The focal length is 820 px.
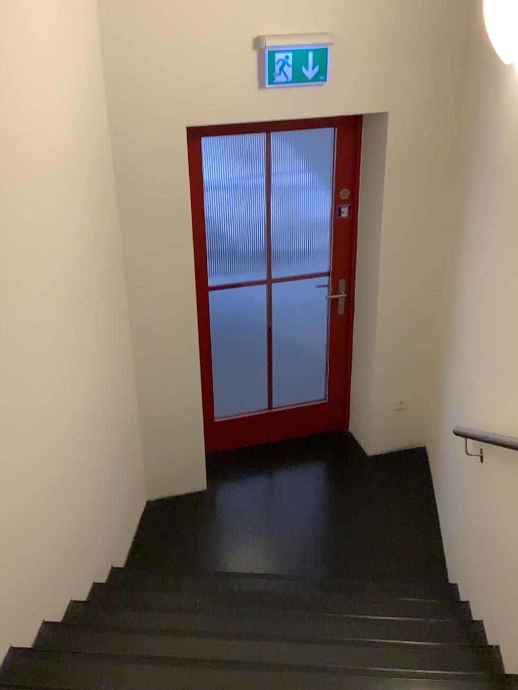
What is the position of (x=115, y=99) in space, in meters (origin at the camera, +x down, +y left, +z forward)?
(-1.09, 0.64, 3.65)

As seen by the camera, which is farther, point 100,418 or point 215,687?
point 100,418

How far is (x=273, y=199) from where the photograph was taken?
4.90m

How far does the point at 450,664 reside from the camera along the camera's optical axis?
9.10 ft

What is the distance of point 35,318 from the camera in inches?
111

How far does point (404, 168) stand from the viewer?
4301 millimetres

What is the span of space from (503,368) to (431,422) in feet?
7.11

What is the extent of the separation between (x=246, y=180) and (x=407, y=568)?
2349mm

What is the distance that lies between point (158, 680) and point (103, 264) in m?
1.85

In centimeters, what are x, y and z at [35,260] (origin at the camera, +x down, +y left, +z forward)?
(-29, 76, 280)

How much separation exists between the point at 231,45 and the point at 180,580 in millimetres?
2440

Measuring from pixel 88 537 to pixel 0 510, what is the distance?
1070 mm

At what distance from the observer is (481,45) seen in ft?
11.5

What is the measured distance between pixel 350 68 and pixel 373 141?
52cm

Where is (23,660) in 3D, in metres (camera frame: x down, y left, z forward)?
(1.02, 0.76, 2.69)

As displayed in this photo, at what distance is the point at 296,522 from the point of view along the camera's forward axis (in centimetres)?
458

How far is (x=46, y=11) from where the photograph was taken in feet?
9.30

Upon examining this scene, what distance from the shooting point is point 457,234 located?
408cm

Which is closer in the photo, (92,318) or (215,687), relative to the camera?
(215,687)

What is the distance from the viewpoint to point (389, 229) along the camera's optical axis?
14.7 feet
